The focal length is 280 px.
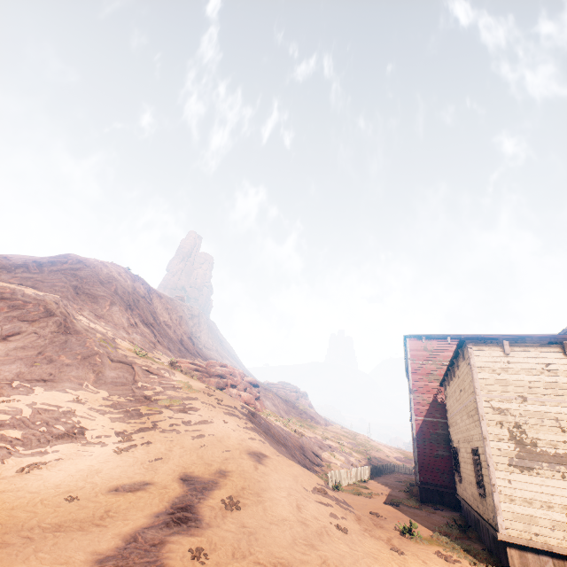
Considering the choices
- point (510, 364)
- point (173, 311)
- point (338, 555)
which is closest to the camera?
point (338, 555)

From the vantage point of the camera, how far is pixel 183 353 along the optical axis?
46.2 m

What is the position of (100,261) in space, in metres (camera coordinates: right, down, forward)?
(-27.67, -3.28, 42.88)

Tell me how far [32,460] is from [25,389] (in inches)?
255

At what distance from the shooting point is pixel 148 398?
17203 mm

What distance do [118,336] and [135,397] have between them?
1482cm

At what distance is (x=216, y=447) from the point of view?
12.9 metres

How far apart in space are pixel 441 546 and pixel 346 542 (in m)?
4.78

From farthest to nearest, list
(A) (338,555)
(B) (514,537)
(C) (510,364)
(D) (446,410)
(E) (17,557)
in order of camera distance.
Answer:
1. (D) (446,410)
2. (C) (510,364)
3. (B) (514,537)
4. (A) (338,555)
5. (E) (17,557)

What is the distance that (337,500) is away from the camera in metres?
12.2

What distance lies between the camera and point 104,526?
22.6 ft

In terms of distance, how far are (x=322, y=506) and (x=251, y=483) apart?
8.99 ft

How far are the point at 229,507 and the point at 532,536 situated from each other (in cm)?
905

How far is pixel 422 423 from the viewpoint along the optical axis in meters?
20.1

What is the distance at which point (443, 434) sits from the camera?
63.8 ft

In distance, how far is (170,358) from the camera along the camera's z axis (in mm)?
33656

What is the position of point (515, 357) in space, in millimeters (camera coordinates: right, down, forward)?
(8683, 2772, 10625)

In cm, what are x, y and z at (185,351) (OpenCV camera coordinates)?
(-1696, 1174, 4912)

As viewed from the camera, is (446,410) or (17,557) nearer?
(17,557)

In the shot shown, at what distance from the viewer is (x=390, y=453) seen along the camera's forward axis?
52.7 m

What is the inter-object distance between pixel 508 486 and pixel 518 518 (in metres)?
0.80

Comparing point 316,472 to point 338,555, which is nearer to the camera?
point 338,555

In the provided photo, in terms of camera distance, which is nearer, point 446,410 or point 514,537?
point 514,537
